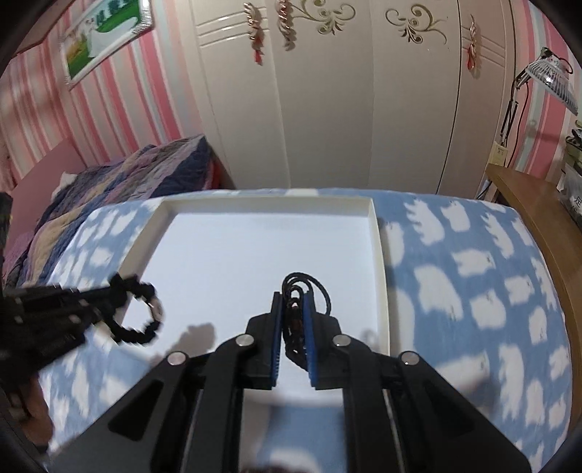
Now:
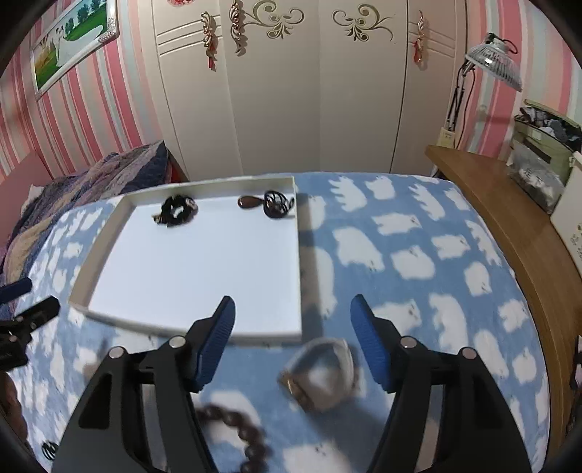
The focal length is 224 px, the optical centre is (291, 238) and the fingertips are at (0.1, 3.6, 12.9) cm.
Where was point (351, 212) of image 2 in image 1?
[430, 246]
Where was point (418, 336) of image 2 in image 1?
[484, 389]
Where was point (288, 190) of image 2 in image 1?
[363, 212]
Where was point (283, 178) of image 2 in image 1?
[358, 199]
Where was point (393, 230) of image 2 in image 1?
[471, 271]
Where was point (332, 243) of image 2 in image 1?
[413, 284]
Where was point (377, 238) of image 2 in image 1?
[457, 280]
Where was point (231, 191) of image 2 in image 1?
[293, 207]
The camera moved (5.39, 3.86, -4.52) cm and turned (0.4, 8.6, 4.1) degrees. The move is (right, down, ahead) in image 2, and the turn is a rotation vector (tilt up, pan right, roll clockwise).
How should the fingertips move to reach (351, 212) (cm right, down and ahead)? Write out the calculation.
Same point in image 1: (430, 246)
Lens distortion: too large to triangulate
Estimated depth ≈ 32.1 cm
Right of the camera ≈ 8.9 cm
Down from the camera ≈ -3.9 cm
Offset = (right, down, depth) − fingertips = (8.9, -3.9, 32.1) − (0.1, 3.6, 12.9) = (8.8, -7.5, 19.2) cm
Between the fingers? no
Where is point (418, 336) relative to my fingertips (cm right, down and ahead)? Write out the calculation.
Same point in image 1: (484, 389)
Lens distortion: too large to triangulate
Estimated depth ≈ 19.5 cm
Right of the camera ≈ 13.5 cm
Down from the camera ≈ 10.4 cm
Offset = (right, down, depth) − fingertips = (13.5, 10.4, 19.5) − (0.1, 3.6, 12.9) = (13.4, 6.8, 6.6) cm
Between the fingers? no
